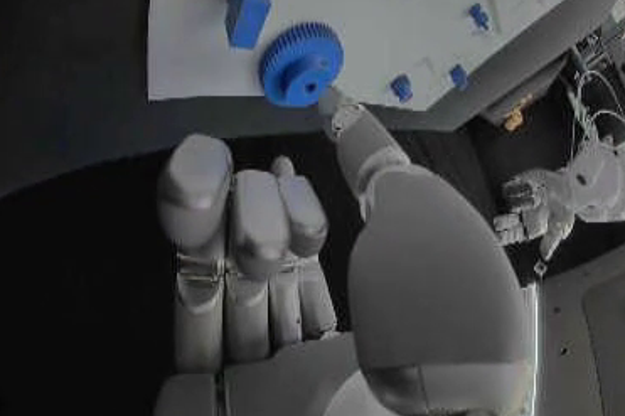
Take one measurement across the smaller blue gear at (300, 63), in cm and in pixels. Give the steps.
Physical span ≈ 5.5 cm
Edges: (271, 100), (330, 28)
Span in the image = √((330 - 271)² + (100 - 28)²) = 93 px
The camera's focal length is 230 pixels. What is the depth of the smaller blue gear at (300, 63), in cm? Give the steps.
Depth = focal length × physical span / span in the image = 230 × 5.5 / 93 = 13.6 cm
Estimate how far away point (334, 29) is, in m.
0.136
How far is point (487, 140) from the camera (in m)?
2.346
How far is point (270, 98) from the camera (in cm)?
14.6
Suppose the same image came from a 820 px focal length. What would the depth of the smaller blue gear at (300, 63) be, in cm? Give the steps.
Depth = focal length × physical span / span in the image = 820 × 5.5 / 93 = 48.5 cm
